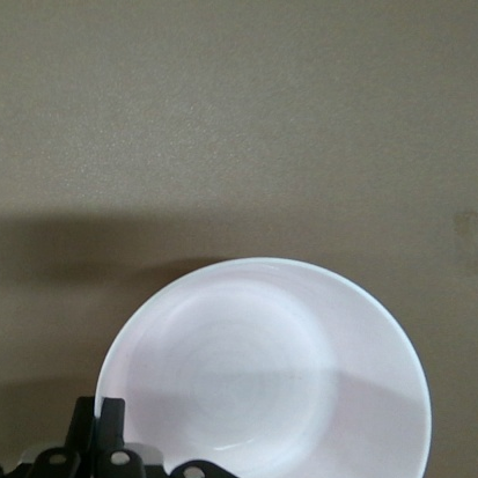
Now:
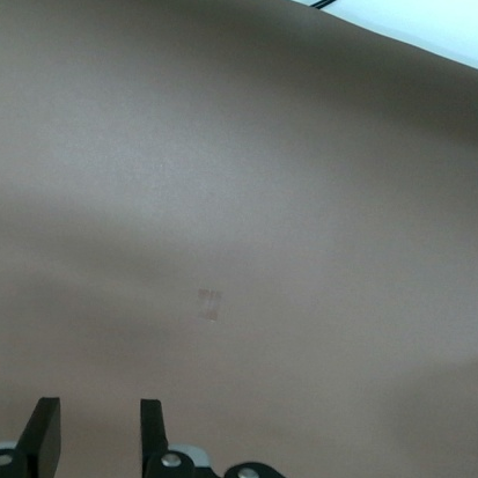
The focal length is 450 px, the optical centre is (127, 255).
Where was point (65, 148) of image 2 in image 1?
[77, 12]
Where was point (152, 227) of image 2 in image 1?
[329, 133]
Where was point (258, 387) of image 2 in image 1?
out of view
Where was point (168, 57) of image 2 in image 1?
out of view
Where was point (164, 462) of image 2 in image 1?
on the gripper
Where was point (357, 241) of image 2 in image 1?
out of view
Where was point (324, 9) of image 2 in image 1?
out of view
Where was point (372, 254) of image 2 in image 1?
out of view
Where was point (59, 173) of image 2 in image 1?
[81, 75]
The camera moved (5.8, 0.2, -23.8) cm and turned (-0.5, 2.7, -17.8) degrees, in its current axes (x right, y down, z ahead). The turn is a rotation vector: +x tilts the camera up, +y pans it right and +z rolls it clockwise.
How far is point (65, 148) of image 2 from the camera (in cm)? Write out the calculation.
In image 1: (77, 12)
Lens distortion: small
With the camera's turn undone = (77, 12) rotated by (0.5, -2.7, 17.8) degrees = (134, -1)
Parallax in y = -1 - 148 = -149 px
Pixels from centre = -1 - 255 = -256 px
Depth = (focal length * move down - pixels from centre * move ahead) / parallax = (450 * 0.2 - (-256) * (-23.8)) / (-149) = (90 - 6092.8) / (-149) = -6002.8 / (-149) = 40.3 cm
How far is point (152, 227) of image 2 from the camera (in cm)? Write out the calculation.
In image 1: (329, 133)
Lens distortion: small
With the camera's turn undone = (329, 133) rotated by (0.5, -2.7, 17.8) degrees = (332, 195)
Parallax in x = 332 - 152 = 180 px
Pixels from centre = 332 - 127 = 205 px
Depth = (focal length * move right - pixels from centre * move ahead) / parallax = (450 * 5.8 - 205 * (-23.8)) / 180 = (2610 - (-4879)) / 180 = 7489 / 180 = 41.6 cm
